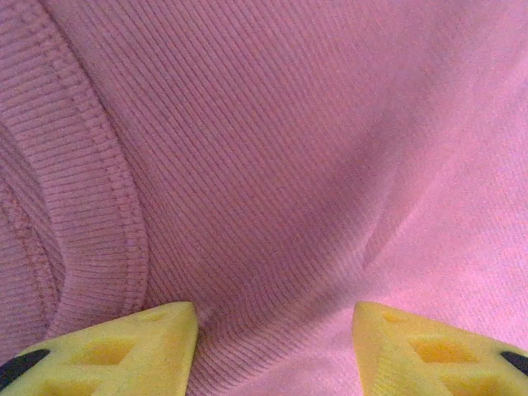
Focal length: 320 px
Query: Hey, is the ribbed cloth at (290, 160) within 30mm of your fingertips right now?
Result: No.
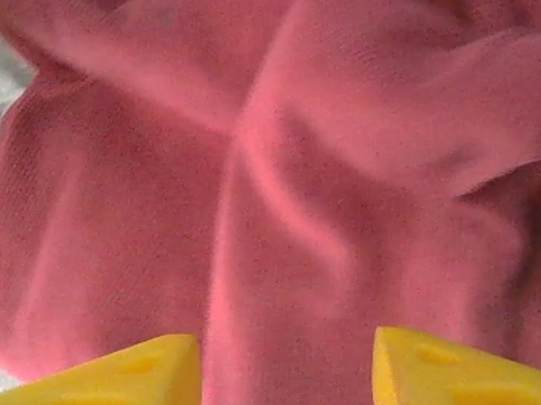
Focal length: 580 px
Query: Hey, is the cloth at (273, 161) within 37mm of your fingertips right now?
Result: No.
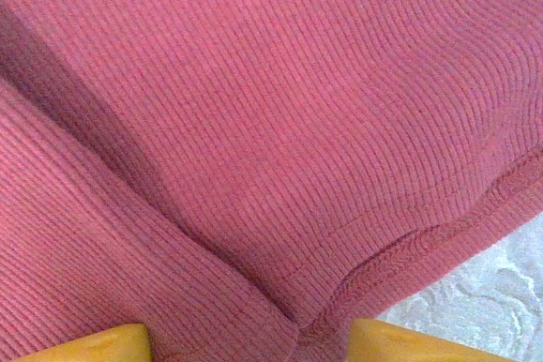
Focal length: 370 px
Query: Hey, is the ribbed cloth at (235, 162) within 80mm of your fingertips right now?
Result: Yes.
